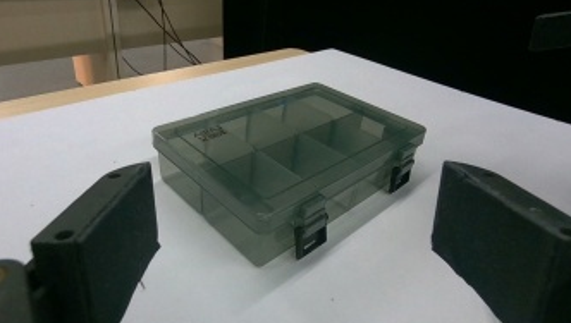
- What is the true 3D distance from the box at (289,152) to point (377,237), in centimetres? Just the number.
= 9.6
- is point (494,225) behind point (382,26) depth-wise
True or false?
= false
- How far from the camera would you say point (54,146) is, in centimetres? Just the number.
= 33.0
- What's the camera depth reading for the box at (289,152), in centimetres? Just the number.
= 31.1
- Find the distance between point (377,237) and the camera. [centimetres] Just the number.
= 27.7
- Point (61,322) vs point (293,141): is the first one nearer the camera? True or false?
= true
- How much is the distance from point (389,217) to point (293,141), in centimetres? Just the number.
= 9.7
- Tell me the distance from the viewpoint to point (389,217). [centimetres] Just the number.
= 29.9
